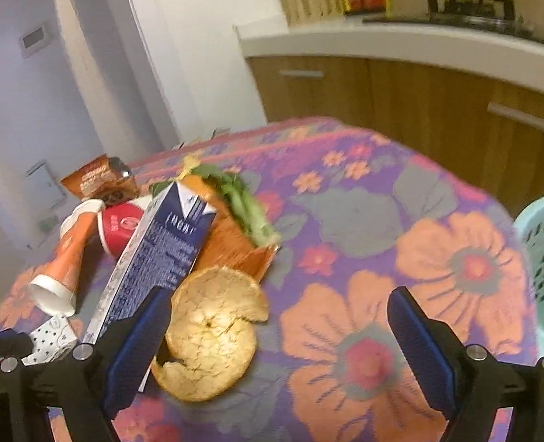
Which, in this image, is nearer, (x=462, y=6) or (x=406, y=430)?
(x=406, y=430)

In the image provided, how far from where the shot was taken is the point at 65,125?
158.5 cm

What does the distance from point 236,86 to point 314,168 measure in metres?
0.556

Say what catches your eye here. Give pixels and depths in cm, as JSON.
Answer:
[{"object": "round table", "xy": [380, 238], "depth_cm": 20.5}, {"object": "carton", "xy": [159, 257], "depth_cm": 16.8}, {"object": "orange peel", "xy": [211, 334], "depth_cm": 16.2}, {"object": "wooden kitchen counter", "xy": [476, 46], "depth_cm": 25.7}]

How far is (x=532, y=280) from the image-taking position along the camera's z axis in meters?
0.156

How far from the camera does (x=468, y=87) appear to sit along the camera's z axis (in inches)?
12.37

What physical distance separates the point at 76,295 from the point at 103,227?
0.085 meters

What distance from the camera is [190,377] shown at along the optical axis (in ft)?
0.471

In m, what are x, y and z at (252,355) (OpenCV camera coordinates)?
(-0.012, 0.078, 0.158)

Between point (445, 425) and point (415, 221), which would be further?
point (415, 221)

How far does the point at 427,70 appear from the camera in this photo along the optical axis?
0.355 m

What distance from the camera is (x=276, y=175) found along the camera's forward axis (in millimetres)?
308

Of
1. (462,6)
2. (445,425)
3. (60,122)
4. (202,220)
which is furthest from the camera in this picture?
(60,122)

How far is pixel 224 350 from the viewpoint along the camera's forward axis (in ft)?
0.516

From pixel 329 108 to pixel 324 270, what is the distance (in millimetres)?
491

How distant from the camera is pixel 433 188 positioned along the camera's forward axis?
22.5 centimetres

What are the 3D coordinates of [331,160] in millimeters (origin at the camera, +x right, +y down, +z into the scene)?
(62, -63, 301)

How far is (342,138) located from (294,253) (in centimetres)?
17.3
